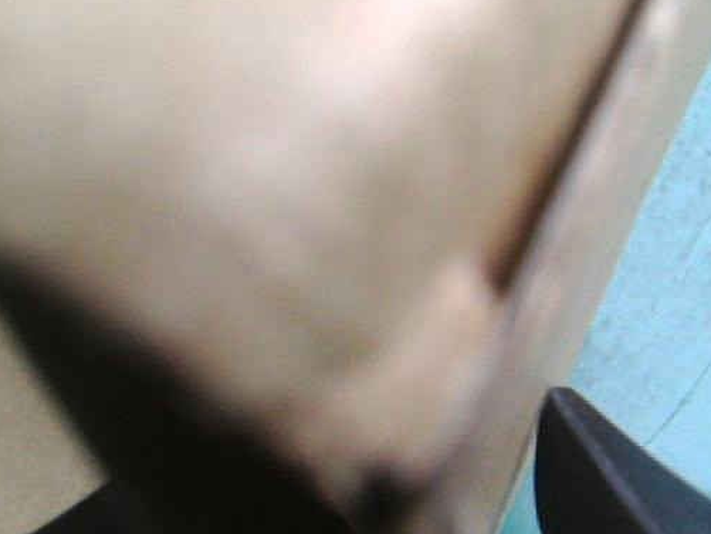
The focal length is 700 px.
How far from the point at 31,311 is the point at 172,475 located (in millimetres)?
164

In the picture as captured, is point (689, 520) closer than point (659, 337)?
Yes

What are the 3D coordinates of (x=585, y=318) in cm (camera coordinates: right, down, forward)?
(7.2, 1.6, 21.8)

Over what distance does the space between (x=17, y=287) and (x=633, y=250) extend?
200 millimetres

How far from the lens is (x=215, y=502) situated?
10.3 cm

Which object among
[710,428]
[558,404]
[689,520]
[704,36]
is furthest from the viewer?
[704,36]

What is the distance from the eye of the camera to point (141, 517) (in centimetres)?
8.2

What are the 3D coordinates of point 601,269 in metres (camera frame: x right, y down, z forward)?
(0.079, 0.001, 0.224)

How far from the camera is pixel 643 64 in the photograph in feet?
0.811

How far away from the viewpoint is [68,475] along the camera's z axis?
0.216 metres

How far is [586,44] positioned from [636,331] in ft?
0.354

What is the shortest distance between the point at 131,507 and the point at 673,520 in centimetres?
6.2

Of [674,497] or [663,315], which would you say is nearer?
[674,497]

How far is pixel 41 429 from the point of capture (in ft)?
0.728

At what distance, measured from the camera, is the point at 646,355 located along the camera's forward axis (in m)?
0.210

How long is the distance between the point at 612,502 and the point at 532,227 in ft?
0.505

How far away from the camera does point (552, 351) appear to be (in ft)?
0.706

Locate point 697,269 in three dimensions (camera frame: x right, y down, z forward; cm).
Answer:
(10.7, 0.1, 21.7)

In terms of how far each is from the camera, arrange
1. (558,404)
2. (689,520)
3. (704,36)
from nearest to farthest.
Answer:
(689,520) < (558,404) < (704,36)

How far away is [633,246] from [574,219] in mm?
21

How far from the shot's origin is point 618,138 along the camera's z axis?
239mm

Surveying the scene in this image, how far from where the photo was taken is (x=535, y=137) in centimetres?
24.1
